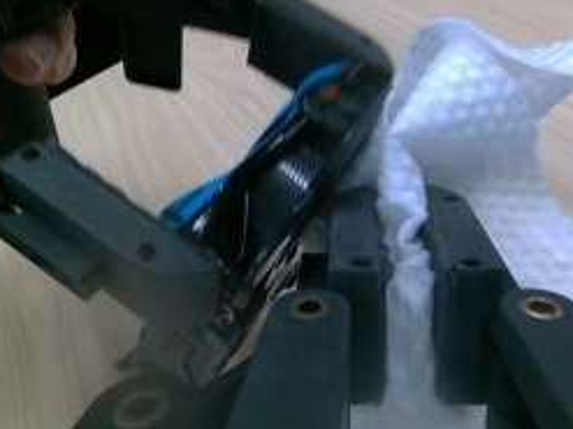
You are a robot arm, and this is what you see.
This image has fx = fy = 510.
Prompt: How long would a straight line from the white wipe near 490,137 to pixel 342,226 be? Use centimetres.
Response: 3.9 cm

Prompt: Report the depth value at pixel 223,151. Use centimetres.
Response: 33.6 cm

Prompt: Camera distance of pixel 569,100? Use centimetres.
Response: 25.6 cm

Prompt: Estimate, in the real 3D scene, the distance from pixel 504,323 to pixel 223,151. Use centimetres.
Response: 28.6 cm

